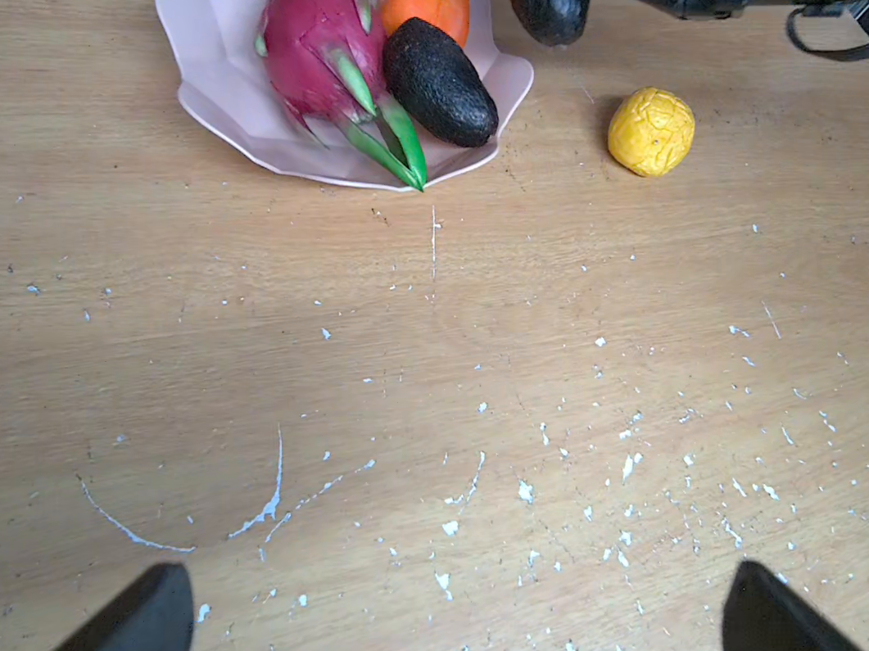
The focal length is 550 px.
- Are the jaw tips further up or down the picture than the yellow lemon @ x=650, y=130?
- down
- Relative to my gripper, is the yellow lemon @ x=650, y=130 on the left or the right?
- right
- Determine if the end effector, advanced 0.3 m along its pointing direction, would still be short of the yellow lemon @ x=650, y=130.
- yes
